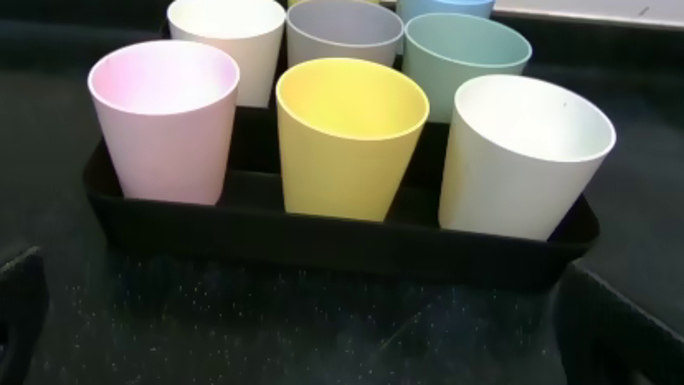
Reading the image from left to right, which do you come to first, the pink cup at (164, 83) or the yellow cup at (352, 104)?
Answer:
the pink cup
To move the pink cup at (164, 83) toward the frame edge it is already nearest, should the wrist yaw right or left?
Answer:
right
